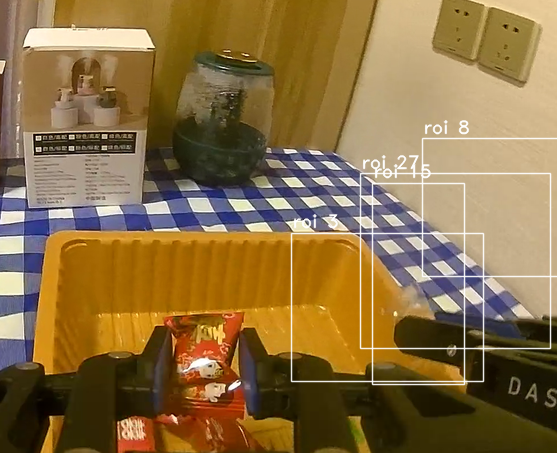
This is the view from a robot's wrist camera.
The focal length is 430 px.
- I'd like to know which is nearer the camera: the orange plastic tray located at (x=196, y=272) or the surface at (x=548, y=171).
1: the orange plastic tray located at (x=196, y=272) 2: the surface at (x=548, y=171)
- 1
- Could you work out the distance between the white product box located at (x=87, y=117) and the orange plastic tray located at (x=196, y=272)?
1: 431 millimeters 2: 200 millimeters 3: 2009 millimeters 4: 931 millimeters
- 2
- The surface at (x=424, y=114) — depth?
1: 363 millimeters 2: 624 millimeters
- 2
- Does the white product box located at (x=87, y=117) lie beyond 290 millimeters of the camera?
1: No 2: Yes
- 2
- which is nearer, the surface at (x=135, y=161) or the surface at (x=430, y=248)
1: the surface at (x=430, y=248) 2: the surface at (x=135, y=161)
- 2
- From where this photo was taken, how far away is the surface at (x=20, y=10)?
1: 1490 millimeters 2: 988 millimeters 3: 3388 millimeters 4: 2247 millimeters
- 2
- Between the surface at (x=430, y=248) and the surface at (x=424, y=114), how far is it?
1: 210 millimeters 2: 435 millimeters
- 1
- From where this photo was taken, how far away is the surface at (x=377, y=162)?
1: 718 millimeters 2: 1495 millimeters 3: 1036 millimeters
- 1
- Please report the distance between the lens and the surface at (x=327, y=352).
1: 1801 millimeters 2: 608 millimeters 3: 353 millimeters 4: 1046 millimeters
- 3
